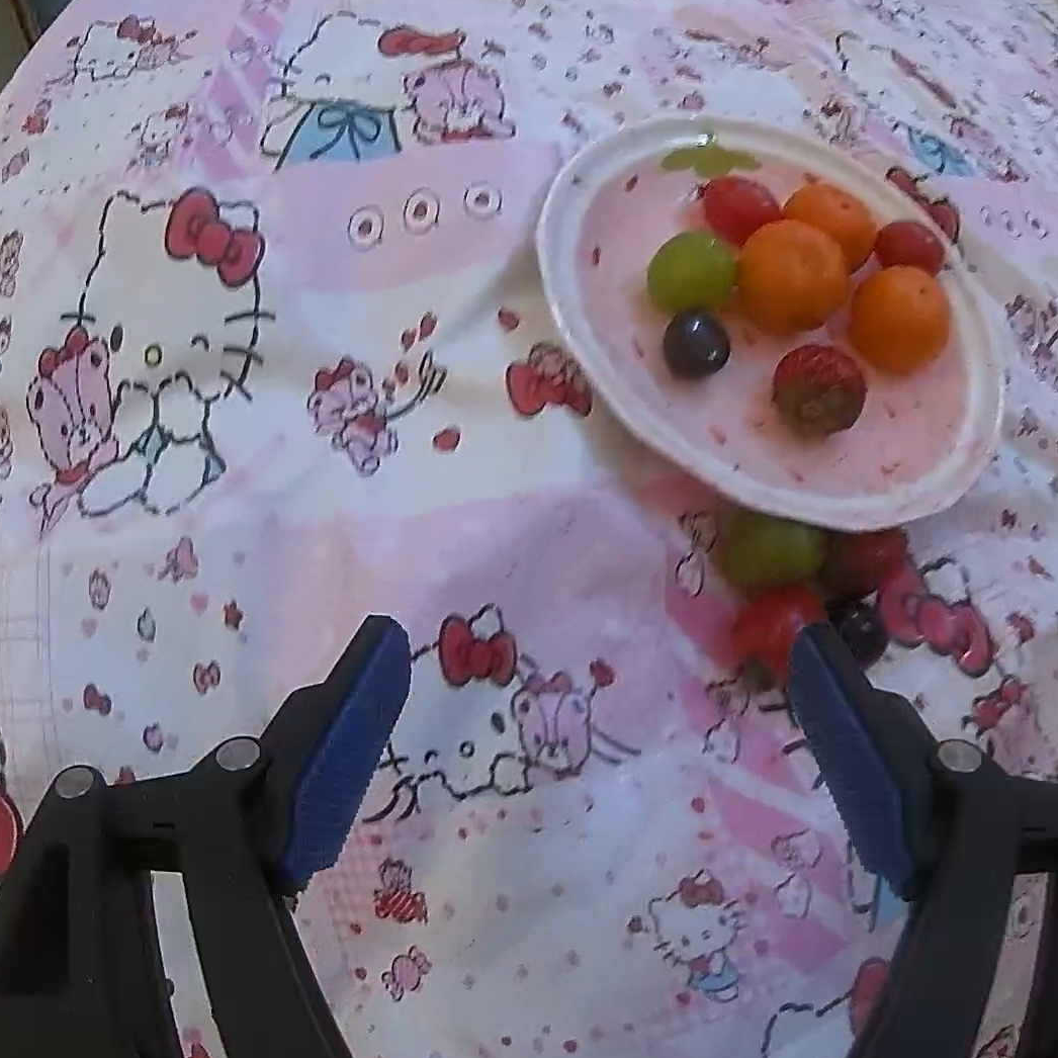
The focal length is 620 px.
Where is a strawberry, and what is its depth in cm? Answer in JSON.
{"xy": [820, 390], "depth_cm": 19.9}
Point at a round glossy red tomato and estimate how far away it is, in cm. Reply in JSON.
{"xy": [770, 623], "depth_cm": 17.7}
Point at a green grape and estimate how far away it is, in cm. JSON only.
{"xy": [691, 272], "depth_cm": 21.5}
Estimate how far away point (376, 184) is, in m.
0.21
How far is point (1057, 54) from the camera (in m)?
0.46
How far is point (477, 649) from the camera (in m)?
0.16
